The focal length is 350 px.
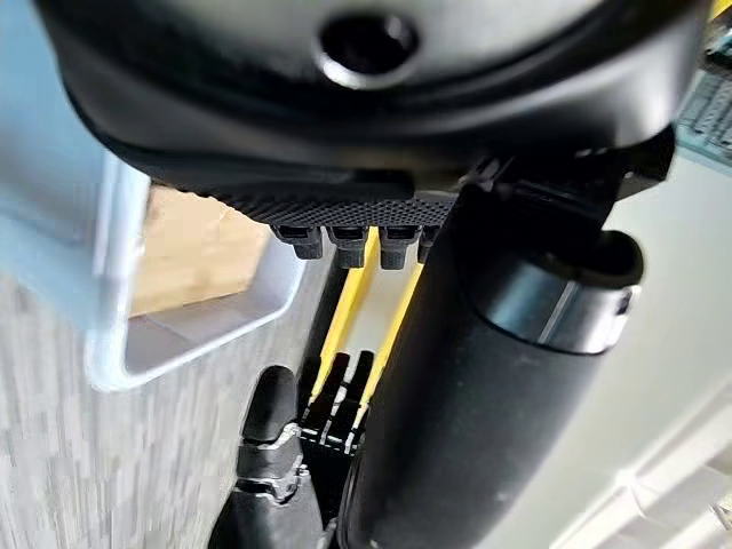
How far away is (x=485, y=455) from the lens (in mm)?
78

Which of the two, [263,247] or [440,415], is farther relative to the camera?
[263,247]

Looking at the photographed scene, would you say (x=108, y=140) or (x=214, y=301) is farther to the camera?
(x=214, y=301)

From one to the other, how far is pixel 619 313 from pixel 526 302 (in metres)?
0.02

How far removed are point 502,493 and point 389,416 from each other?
3.1 cm

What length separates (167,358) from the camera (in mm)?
458

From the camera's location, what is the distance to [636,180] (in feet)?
0.21

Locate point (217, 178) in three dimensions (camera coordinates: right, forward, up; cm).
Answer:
(-3.4, 7.3, 2.4)

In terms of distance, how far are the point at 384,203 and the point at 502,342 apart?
0.04 meters

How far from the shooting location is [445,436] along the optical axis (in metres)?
0.08

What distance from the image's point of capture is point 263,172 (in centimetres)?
6.8

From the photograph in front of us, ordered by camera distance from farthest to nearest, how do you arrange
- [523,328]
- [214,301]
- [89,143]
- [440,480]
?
[214,301], [89,143], [440,480], [523,328]

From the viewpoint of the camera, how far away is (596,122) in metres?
0.05

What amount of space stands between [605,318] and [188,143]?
0.265ft

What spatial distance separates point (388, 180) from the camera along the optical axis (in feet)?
0.23

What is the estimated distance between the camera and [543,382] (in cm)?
6.8

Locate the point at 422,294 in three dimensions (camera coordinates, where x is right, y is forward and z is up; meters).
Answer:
(0.009, 0.078, 0.000)

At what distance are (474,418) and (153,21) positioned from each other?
0.277 feet

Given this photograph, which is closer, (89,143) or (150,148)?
(150,148)

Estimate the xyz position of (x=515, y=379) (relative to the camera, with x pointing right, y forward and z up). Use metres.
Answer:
(0.026, 0.068, -0.017)

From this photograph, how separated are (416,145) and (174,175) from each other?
52 mm

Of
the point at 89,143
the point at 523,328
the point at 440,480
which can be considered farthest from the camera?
the point at 89,143

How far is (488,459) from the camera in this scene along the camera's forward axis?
0.08 m
